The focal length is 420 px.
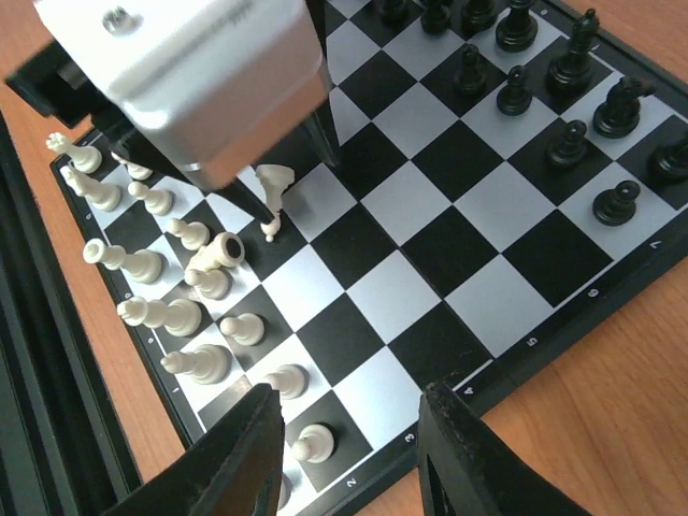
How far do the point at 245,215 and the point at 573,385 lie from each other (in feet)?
0.578

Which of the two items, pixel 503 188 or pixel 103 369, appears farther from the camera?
pixel 103 369

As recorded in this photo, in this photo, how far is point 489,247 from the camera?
0.187 meters

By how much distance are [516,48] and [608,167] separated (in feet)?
0.240

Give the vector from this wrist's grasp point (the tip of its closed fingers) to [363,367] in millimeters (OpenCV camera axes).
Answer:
(8, 15, 94)

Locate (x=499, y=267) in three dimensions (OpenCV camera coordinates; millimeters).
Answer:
(68, 4, 184)

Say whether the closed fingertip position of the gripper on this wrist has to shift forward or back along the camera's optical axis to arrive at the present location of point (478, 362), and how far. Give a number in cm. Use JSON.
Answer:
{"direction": "forward", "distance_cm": 8.1}

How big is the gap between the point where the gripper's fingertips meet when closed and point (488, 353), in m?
0.101

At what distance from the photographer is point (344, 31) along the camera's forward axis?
23.9 centimetres

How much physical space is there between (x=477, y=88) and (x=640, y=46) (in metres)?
0.085

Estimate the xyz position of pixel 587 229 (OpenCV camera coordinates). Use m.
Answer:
(0.103, -0.012, 0.178)

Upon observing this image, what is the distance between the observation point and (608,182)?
18.0 cm

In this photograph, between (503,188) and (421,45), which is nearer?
(503,188)

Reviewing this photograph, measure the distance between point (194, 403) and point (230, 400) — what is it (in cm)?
2.0

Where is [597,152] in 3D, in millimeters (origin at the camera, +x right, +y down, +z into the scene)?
(111, -46, 184)

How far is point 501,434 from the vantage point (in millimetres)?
182

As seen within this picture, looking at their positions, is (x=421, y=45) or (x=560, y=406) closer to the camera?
(x=560, y=406)

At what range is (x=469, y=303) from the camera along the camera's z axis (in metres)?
0.183

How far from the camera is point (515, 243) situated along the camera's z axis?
7.26 inches

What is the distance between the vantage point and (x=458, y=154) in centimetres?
20.2

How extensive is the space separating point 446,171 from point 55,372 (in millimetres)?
270

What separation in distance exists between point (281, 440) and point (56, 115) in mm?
120

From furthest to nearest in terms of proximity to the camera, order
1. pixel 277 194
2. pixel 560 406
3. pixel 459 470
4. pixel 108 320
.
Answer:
pixel 108 320
pixel 277 194
pixel 560 406
pixel 459 470

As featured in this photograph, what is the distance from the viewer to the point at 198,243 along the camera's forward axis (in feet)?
0.733

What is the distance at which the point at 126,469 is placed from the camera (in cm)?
23.0

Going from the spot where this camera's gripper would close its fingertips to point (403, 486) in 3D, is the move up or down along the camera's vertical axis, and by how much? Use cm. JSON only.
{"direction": "down", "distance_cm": 6.7}

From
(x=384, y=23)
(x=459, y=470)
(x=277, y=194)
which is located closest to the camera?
(x=459, y=470)
